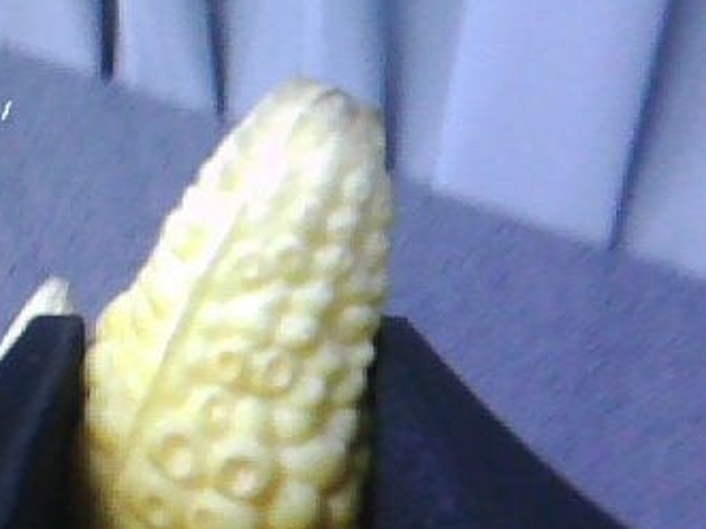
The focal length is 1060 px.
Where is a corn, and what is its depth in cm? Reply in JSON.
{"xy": [227, 457], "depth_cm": 8.7}
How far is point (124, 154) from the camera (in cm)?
66.4
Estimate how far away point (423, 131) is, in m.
0.604
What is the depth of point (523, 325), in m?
0.536
